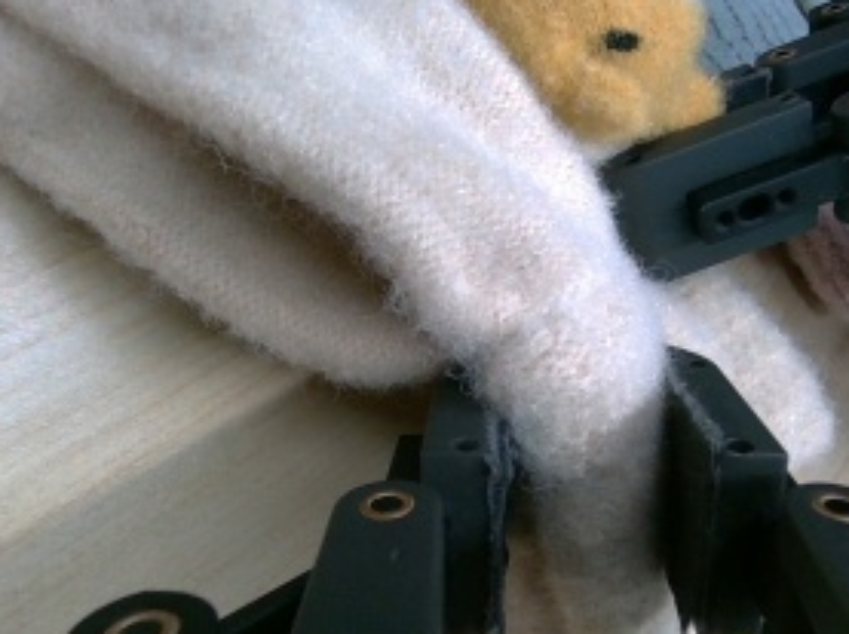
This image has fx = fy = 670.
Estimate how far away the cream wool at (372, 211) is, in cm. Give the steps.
Physical size ≈ 4.8 cm
Endpoints: (253, 338), (510, 66)
Apparent size = √((510 - 253)² + (338 - 66)²) = 374 px
Distance from the camera = focal length · physical size / apparent size = 670 · 4.8 / 374 = 8.6 cm
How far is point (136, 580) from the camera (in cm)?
8.7
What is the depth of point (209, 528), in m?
0.09
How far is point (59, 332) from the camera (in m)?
0.09
